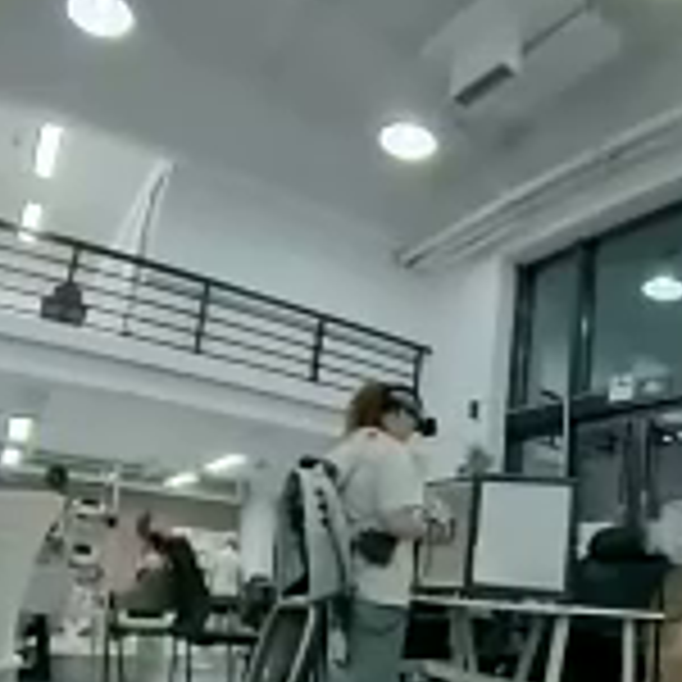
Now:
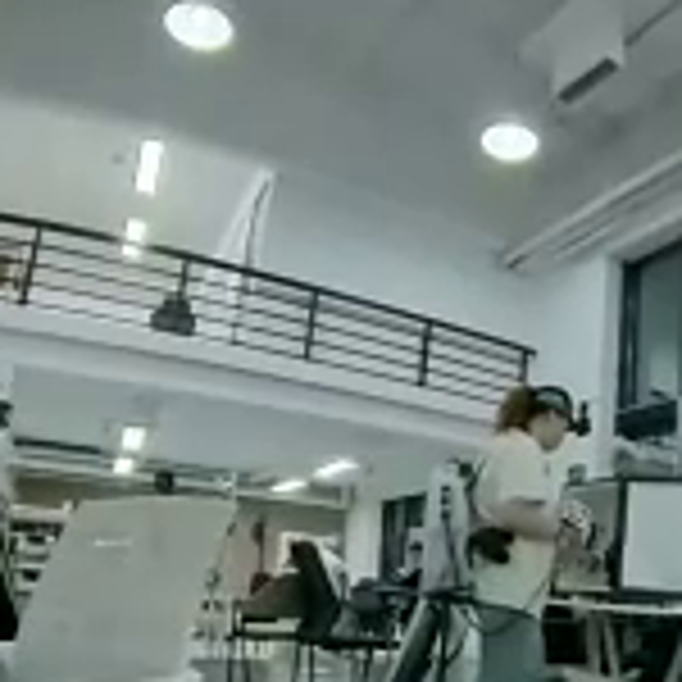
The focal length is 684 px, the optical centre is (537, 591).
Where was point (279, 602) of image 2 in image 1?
[158, 597]
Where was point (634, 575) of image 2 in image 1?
[486, 571]
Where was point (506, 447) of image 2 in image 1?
[378, 448]
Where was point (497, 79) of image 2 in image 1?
[398, 79]
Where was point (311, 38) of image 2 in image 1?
[215, 30]
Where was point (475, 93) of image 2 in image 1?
[375, 92]
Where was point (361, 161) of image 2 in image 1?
[260, 154]
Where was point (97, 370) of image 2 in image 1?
out of view
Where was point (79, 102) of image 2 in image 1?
out of view
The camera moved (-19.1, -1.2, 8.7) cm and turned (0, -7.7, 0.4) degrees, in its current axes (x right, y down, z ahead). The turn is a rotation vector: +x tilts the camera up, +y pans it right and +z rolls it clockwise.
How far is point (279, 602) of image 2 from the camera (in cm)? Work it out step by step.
Same point in image 1: (158, 597)
Lens distortion: too large to triangulate
Depth by eye ≈ 373.3 cm
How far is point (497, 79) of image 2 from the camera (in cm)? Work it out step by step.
Same point in image 1: (398, 79)
Lens distortion: too large to triangulate
Depth by eye ≈ 502.6 cm
